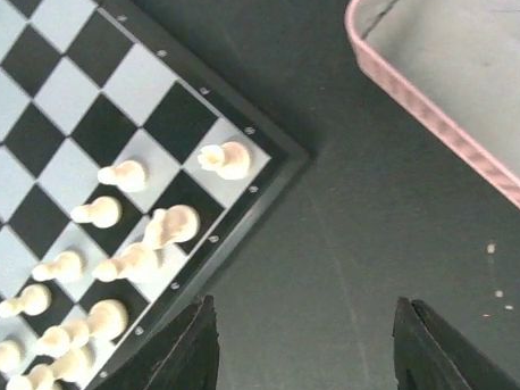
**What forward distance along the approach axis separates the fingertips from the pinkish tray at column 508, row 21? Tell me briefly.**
139 mm more.

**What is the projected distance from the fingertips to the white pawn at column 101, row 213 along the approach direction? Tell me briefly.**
Roughly 119 mm.

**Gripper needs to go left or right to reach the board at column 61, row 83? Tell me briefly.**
Left, that's it.

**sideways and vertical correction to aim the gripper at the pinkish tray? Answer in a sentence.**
Move 92 mm right and 45 mm up to align with the pinkish tray.

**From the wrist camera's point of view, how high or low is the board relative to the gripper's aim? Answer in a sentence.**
That's 9 mm up, gripper frame.

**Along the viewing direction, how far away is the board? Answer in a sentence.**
The board sits about 241 mm away.

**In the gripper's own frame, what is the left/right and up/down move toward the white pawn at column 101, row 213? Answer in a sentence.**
Aligning the claw with the white pawn at column 101, row 213 in the gripper frame takes 102 mm left and 46 mm down.

